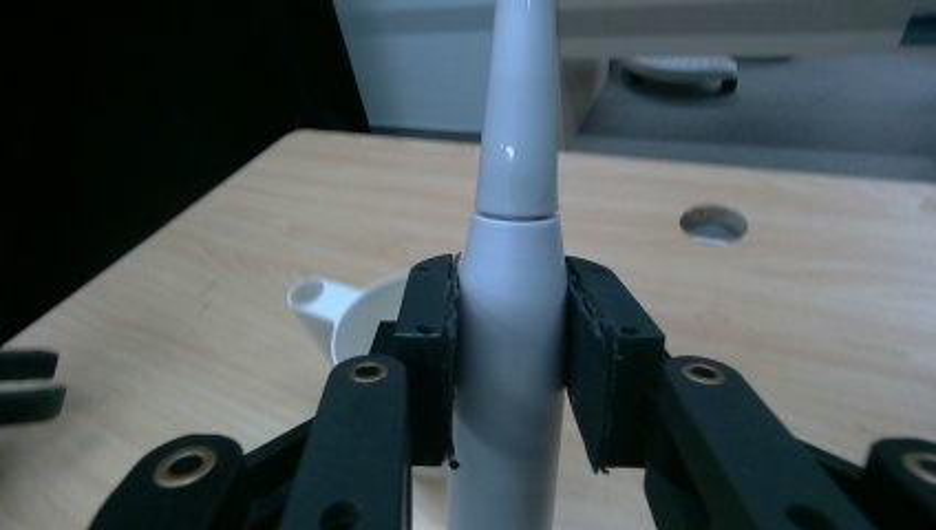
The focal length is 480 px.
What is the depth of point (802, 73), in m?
1.693
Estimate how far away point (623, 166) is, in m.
0.467
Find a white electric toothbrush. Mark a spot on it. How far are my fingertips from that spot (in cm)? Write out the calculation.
Where the fingertips would meet: pixel (505, 292), depth ≈ 11.2 cm
White electric toothbrush: pixel (511, 270), depth ≈ 8.8 cm
Ahead = object depth - fingertip depth = 8.8 - 11.2 = -2.4 cm
Right of the fingertips ≈ -0.1 cm
Down from the fingertips ≈ -0.5 cm
Distance = sqrt(ahead^2 + right^2 + down^2) = sqrt((-2.4)^2 + (-0.1)^2 + (-0.5)^2) = 2.5 cm
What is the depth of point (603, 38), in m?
1.316
